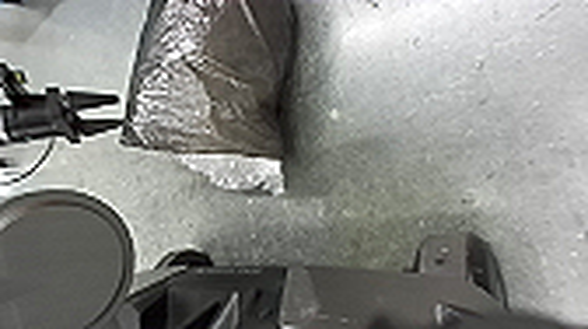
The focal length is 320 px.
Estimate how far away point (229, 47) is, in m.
0.44
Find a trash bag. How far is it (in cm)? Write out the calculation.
Pixel: (215, 50)
Endpoints: (131, 82), (278, 96)
Span in pixels = sqrt((278 - 131)^2 + (96 - 82)^2) = 148 px
Actual span ≈ 21.3 cm
Distance from the camera = focal length * actual span / span in pixels = 320 * 21.3 / 148 = 46.1 cm
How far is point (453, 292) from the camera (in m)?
0.28
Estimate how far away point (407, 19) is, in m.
0.45
